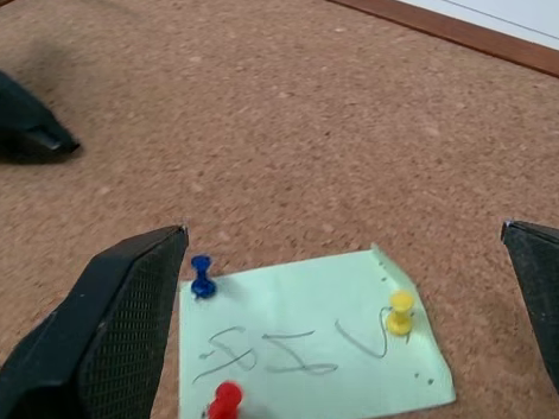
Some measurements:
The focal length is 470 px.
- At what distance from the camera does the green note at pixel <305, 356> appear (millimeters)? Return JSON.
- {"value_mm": 134}
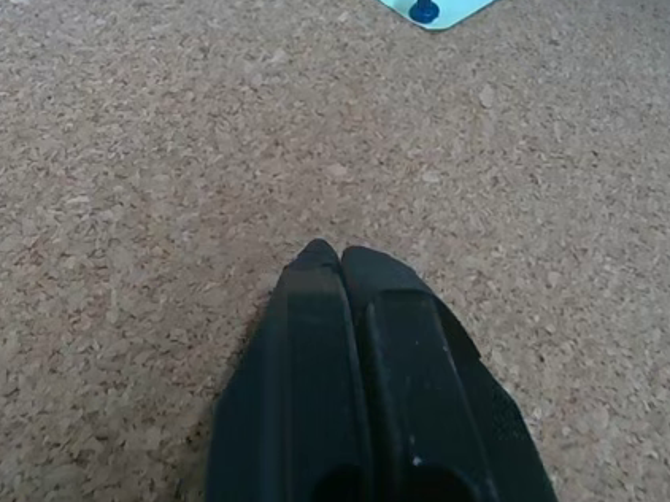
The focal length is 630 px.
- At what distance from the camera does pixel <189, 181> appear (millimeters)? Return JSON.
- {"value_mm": 113}
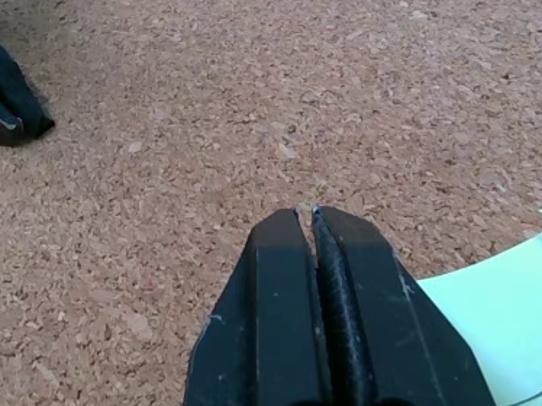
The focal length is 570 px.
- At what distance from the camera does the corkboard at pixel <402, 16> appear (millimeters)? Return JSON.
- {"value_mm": 155}
